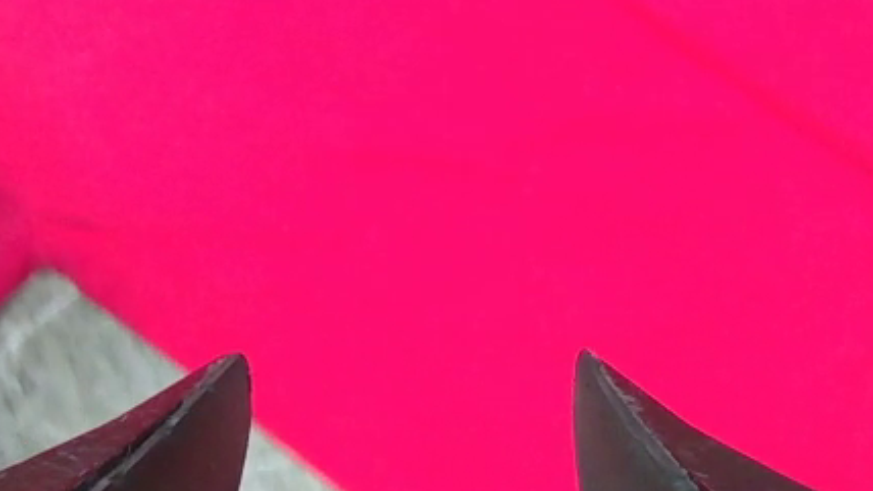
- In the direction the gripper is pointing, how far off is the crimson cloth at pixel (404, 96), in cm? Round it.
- 23 centimetres
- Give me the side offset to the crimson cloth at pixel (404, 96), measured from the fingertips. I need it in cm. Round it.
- 1 centimetre left
